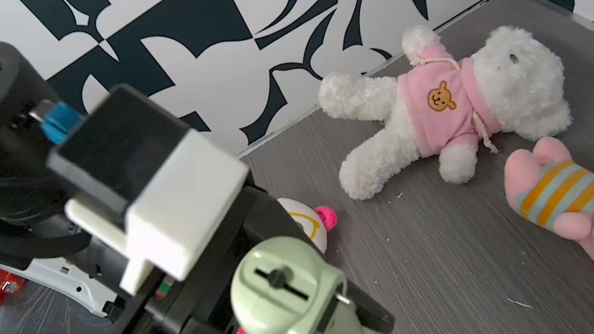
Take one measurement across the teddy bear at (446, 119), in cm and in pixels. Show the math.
Physical span ≈ 20.3 cm
Edges: (432, 30), (457, 183)
Span in the image = √((457 − 432)² + (183 − 30)²) = 155 px
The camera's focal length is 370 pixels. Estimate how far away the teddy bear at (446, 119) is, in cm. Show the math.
Depth = focal length × physical span ÷ span in the image = 370 × 20.3 ÷ 155 = 48.5 cm
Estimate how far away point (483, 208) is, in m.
0.476
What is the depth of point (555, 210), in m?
0.383
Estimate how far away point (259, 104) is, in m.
0.755
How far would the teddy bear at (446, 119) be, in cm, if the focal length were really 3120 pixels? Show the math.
Depth = focal length × physical span ÷ span in the image = 3120 × 20.3 ÷ 155 = 408.6 cm
